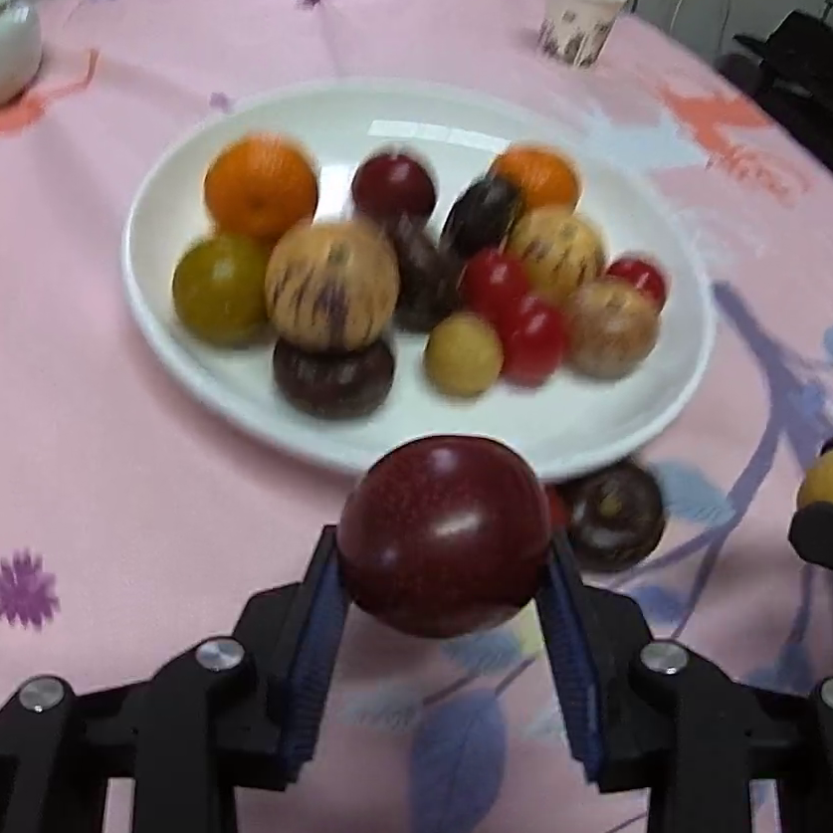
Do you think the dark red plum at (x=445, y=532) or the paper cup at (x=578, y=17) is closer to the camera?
the dark red plum
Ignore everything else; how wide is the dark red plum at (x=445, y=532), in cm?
Maybe 4 centimeters.
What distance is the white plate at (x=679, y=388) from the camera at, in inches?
It's roughly 9 inches from the lens.
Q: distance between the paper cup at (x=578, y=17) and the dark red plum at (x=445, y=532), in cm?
Close to 49 centimeters.
